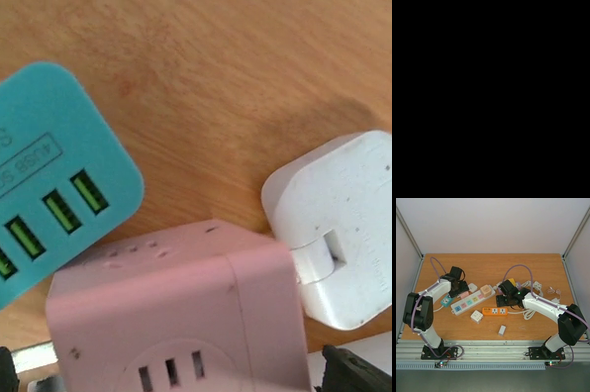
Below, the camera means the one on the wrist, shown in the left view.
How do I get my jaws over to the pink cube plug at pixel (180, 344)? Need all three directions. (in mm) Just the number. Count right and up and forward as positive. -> (4, 11, -3)
